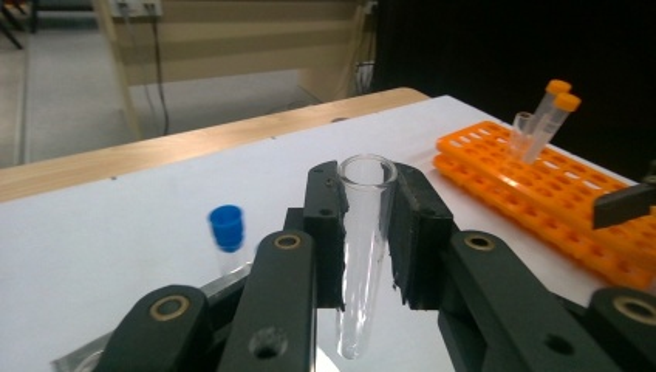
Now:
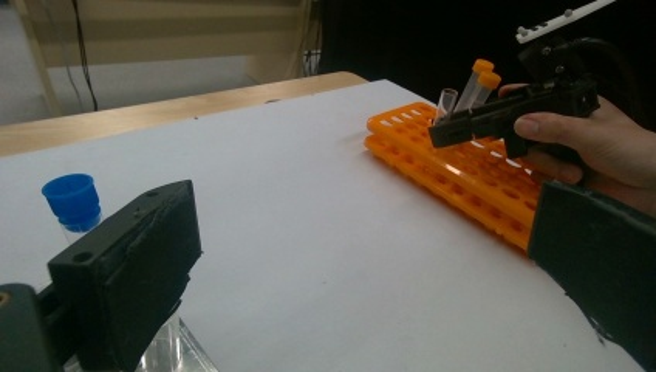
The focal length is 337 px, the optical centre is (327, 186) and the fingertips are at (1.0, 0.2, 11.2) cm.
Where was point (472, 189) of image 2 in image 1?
[547, 212]
